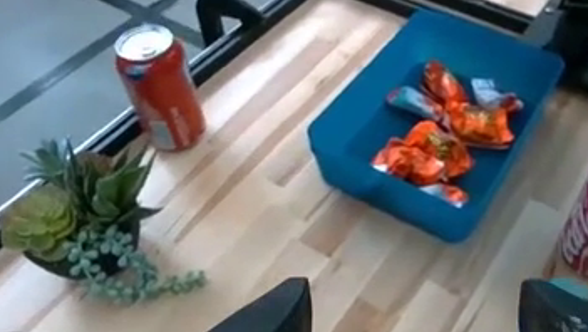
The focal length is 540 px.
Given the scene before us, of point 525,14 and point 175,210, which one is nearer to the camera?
point 175,210

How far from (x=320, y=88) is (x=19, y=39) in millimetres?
1978

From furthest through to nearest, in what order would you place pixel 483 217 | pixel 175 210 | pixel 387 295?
1. pixel 175 210
2. pixel 483 217
3. pixel 387 295

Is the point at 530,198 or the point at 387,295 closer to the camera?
the point at 387,295

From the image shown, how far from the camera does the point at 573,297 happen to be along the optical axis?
0.087 metres

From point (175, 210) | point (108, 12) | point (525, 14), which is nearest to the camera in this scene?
point (175, 210)

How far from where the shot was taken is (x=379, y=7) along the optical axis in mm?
784

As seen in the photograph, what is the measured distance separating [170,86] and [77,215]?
0.157m

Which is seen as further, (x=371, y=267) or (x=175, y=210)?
(x=175, y=210)

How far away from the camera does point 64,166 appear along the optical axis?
489 mm

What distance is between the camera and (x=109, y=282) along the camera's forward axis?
49.1 cm

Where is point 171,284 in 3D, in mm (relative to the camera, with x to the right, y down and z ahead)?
(-110, 109, 508)

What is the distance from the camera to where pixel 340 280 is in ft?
1.642

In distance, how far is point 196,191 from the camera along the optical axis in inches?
23.17

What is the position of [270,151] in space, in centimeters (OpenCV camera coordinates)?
(-2.4, -1.5, 61.8)

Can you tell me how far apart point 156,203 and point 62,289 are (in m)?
0.118

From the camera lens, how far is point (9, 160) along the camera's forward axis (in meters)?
1.858

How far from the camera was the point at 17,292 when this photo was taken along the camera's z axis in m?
0.528

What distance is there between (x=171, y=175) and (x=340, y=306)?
241 millimetres

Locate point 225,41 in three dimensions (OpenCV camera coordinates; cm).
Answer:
(-8.5, -15.9, 73.4)

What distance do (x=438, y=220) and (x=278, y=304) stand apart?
42.8cm

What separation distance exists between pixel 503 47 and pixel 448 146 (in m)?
0.155

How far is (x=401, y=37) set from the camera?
64.3 centimetres
